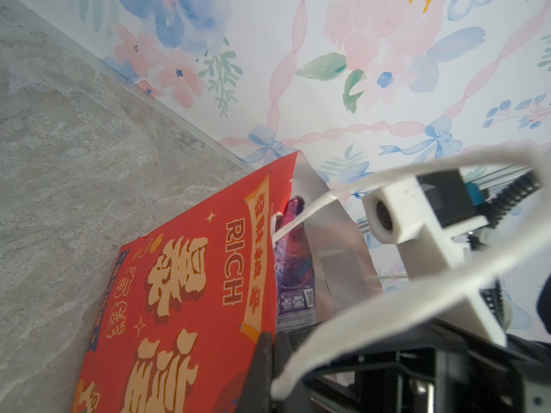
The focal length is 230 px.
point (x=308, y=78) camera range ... 0.439 metres.
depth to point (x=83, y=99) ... 0.329 metres.
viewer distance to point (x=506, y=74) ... 0.451 metres.
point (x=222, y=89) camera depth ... 0.444 metres.
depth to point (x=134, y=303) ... 0.194 metres.
